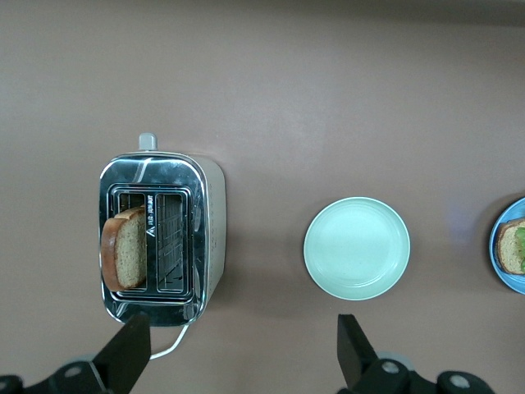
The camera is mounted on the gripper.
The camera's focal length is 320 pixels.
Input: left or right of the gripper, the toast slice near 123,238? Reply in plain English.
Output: Relative to the end effector, the toast slice near 123,238 falls on the left.
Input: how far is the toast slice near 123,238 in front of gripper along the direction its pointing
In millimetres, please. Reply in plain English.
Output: The approach depth from the fingertips to the toast slice near 123,238 is about 246 millimetres.
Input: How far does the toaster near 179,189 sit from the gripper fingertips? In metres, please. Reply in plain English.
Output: The distance separating the toaster near 179,189 from the fingertips is 0.295 metres.
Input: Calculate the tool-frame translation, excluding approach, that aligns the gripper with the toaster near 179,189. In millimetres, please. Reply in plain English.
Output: To center the toaster near 179,189 on the tool axis, the gripper moves 106 millimetres left and 54 millimetres up.
